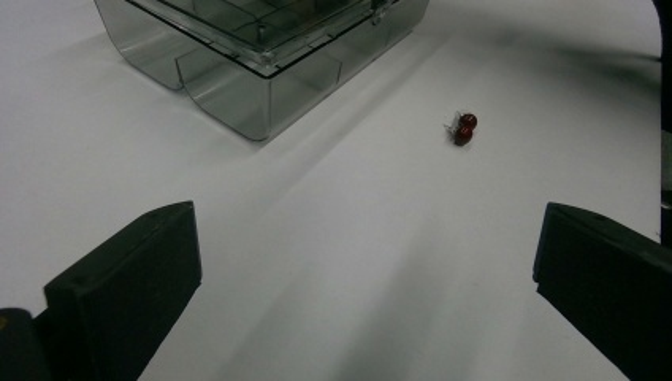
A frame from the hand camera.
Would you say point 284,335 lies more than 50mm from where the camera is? yes
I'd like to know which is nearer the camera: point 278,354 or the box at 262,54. point 278,354
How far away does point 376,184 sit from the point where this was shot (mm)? 180mm
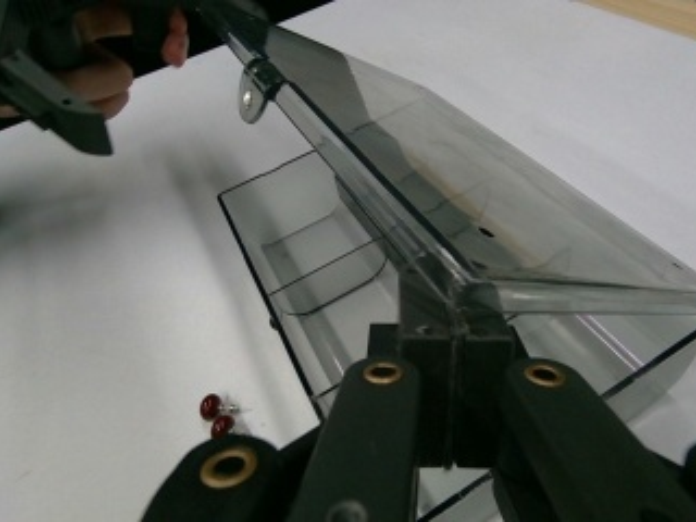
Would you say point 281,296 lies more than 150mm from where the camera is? yes
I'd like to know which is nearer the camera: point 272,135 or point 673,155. point 673,155
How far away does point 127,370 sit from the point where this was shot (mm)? 243mm
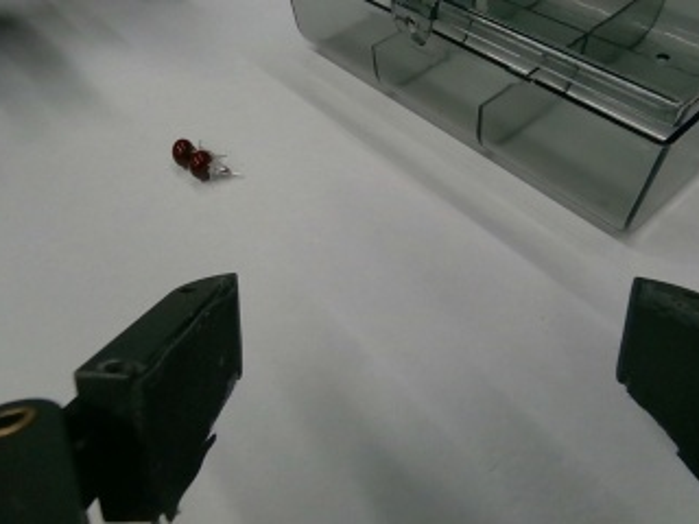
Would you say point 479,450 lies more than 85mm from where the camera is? yes
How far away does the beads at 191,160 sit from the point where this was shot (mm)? 194mm
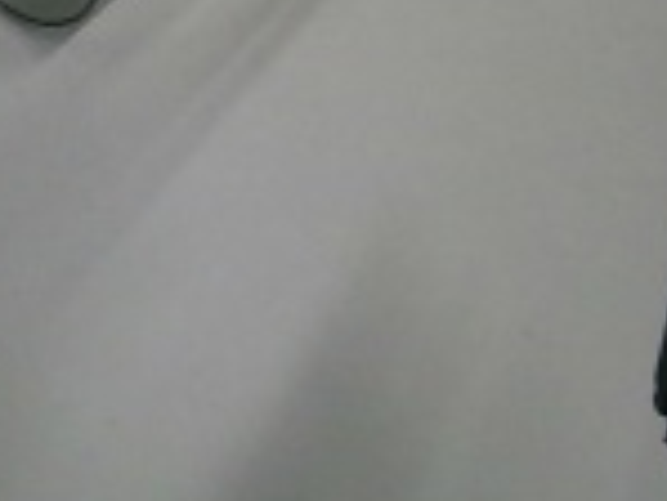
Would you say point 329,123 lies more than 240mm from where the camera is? no
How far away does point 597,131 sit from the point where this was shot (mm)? 199mm
